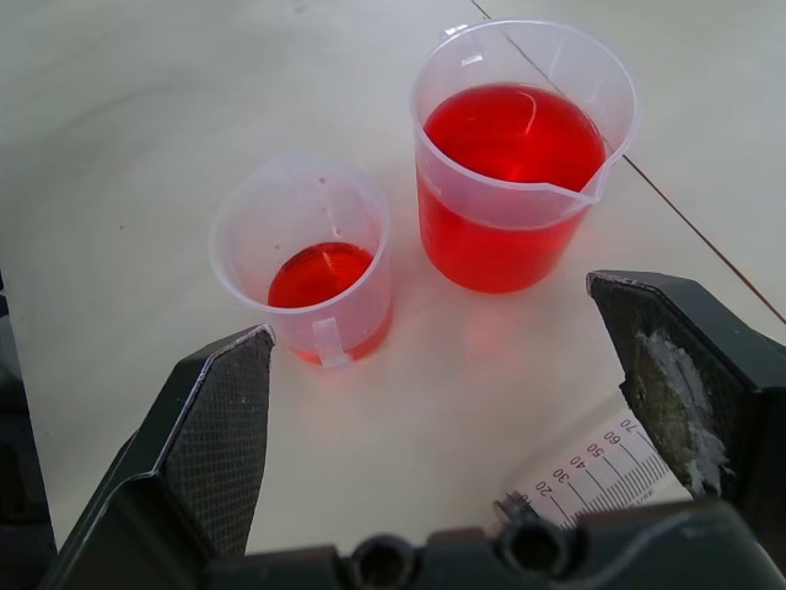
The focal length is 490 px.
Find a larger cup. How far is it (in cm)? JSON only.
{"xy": [495, 234], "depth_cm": 21.5}
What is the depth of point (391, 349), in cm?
26.3
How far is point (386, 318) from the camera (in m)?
0.255
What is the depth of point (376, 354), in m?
0.262
